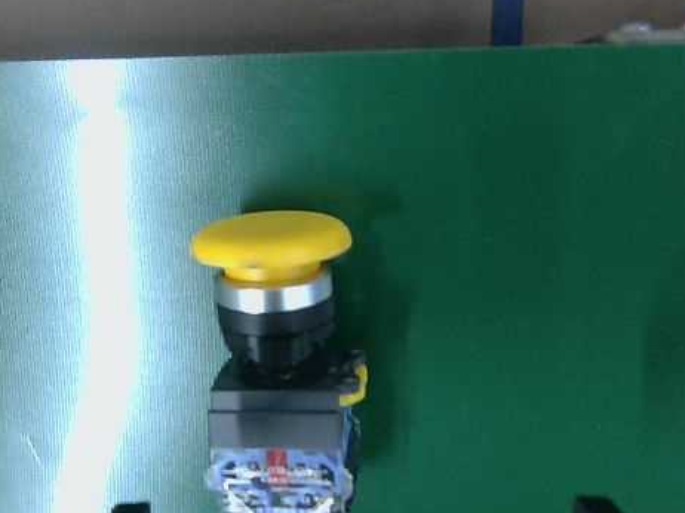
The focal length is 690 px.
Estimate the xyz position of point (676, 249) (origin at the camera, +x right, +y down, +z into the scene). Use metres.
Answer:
(0.084, -0.002, 0.177)

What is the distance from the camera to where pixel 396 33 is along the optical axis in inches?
9.41

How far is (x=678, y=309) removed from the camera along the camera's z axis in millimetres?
180

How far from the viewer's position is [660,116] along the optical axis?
0.171 m

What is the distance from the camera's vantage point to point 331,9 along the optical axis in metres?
0.240

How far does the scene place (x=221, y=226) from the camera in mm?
169

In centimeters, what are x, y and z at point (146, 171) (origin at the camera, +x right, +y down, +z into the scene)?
(-5.3, -2.3, 18.5)

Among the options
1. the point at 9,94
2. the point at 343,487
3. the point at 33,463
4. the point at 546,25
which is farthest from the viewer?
the point at 546,25

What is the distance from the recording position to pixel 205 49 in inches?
9.68

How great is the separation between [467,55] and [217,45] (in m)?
0.109

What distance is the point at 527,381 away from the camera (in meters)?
0.187

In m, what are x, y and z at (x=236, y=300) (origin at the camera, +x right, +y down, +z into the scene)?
(-0.024, 0.010, 0.158)

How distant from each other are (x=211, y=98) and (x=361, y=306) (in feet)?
0.222

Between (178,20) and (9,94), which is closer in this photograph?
(9,94)

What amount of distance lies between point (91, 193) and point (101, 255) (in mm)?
18

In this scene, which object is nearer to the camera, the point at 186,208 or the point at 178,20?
the point at 186,208

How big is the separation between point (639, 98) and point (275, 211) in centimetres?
9.3

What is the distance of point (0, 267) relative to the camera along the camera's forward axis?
194 millimetres

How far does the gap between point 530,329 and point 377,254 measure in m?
0.045

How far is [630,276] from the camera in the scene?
180 millimetres

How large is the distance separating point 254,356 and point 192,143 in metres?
0.061

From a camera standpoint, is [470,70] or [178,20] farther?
[178,20]

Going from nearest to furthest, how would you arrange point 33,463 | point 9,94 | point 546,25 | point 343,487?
point 343,487 → point 9,94 → point 33,463 → point 546,25
